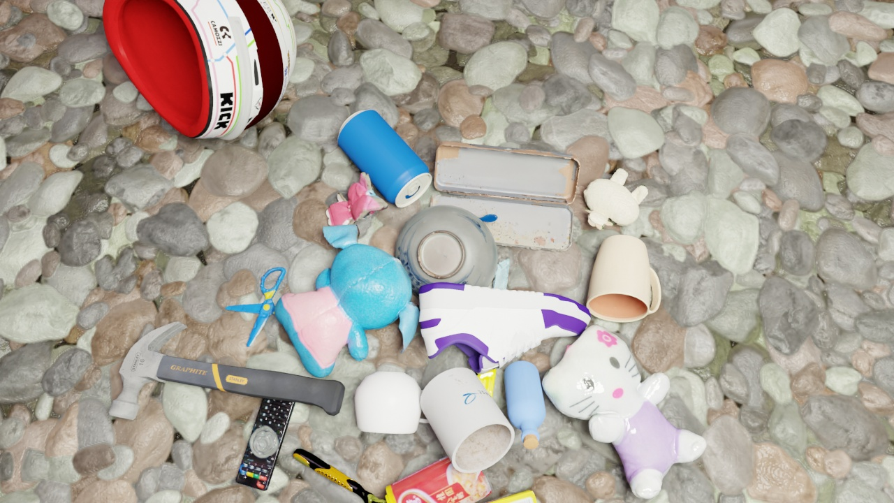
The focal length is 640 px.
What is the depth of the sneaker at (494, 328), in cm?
85.3
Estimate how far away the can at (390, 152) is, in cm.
96.6
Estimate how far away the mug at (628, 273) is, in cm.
90.1
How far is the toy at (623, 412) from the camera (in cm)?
83.5
